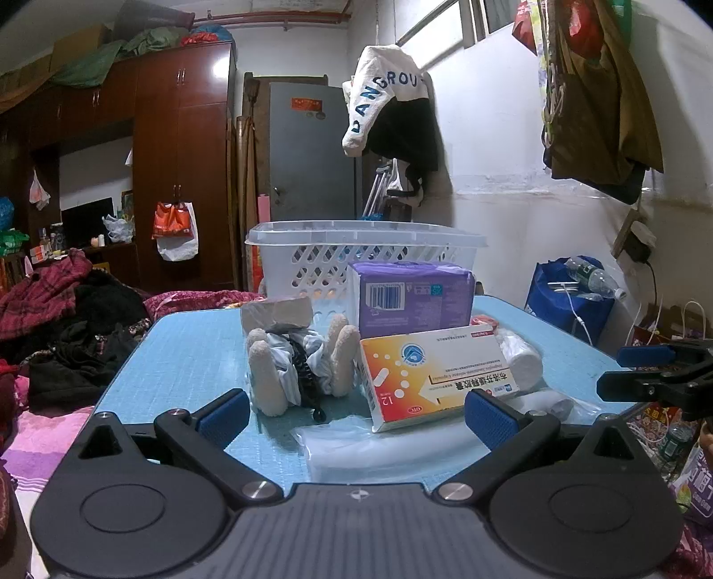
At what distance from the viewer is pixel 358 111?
1211 mm

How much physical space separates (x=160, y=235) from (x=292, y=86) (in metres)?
1.642

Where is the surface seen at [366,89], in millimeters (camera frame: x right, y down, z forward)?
(45, -962, 1178)

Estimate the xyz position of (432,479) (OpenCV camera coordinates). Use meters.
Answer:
(0.048, 0.103, 0.186)

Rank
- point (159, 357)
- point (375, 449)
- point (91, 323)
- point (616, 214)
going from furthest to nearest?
point (91, 323) → point (616, 214) → point (159, 357) → point (375, 449)

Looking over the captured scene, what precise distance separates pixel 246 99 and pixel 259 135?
1.371ft

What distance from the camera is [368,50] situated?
115.2cm

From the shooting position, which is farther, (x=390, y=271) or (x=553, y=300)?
(x=553, y=300)

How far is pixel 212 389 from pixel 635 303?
880 millimetres

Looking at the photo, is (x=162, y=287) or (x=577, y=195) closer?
(x=577, y=195)

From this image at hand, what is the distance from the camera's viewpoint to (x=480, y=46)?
93.7cm

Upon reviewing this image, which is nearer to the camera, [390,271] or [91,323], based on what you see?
[390,271]

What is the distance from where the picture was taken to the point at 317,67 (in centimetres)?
244.4

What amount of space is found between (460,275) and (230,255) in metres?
2.338

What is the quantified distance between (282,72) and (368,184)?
4.564ft

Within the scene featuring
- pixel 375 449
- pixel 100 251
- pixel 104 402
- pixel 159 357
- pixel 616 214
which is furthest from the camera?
pixel 100 251

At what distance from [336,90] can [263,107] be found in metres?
0.650

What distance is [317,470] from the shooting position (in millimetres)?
184

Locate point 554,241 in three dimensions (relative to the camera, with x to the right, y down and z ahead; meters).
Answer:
(0.599, -0.223, 0.860)

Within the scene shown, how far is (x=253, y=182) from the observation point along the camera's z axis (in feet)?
8.385

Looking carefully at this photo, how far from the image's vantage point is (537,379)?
27.5 cm

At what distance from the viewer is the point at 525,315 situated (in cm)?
49.7

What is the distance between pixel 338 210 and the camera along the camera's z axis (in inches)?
109.70
